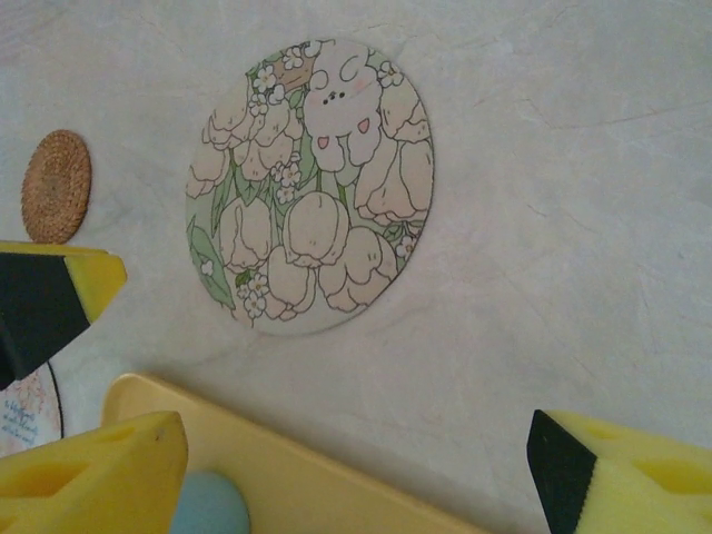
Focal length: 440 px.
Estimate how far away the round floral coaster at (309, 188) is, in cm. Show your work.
Physical span ~ 17.6 cm
Opposite edges: (310, 42), (310, 332)
Apparent span = 332 - 42 = 290 px
Depth = focal length * physical span / apparent span = 440 * 17.6 / 290 = 26.7 cm
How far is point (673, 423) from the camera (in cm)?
16.8
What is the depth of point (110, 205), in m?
0.355
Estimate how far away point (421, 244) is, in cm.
22.3
